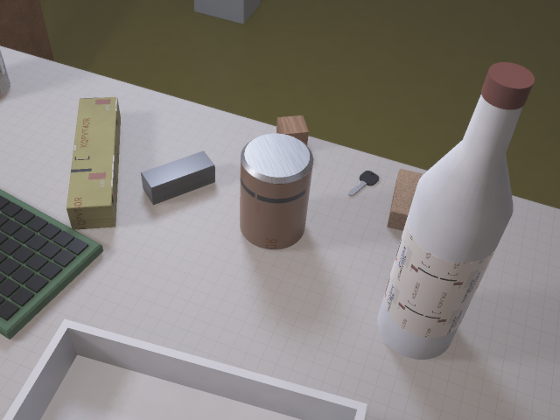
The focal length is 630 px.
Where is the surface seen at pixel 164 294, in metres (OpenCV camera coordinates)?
(-0.119, 0.086, 0.643)

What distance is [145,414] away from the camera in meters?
0.55

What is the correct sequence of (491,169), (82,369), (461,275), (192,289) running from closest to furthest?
(491,169), (461,275), (82,369), (192,289)

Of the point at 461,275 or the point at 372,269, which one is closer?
the point at 461,275

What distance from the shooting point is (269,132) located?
2.715 ft

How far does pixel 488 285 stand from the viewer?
673mm

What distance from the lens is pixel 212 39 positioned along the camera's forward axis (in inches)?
102.13

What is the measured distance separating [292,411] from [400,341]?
12.5 cm

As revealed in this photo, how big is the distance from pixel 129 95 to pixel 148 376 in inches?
17.01

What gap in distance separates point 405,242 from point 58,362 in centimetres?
31.9

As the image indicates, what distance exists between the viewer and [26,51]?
1980 millimetres

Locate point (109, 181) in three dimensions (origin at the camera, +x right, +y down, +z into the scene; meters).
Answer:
(-0.189, -0.032, 0.699)

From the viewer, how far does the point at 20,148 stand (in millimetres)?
781

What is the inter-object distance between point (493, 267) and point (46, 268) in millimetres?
474

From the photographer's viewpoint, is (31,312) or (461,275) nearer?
(461,275)

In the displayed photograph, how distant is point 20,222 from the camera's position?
678 mm

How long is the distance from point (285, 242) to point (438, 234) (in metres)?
0.23

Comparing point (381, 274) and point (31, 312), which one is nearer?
point (31, 312)

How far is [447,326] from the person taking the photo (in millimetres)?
569

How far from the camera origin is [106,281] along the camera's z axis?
0.65 m

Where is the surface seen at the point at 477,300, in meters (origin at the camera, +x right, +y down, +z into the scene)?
(0.207, 0.095, 0.659)

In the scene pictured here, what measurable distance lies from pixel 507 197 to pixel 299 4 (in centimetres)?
253.0

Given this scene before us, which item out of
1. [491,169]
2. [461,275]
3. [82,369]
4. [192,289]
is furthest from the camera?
[192,289]
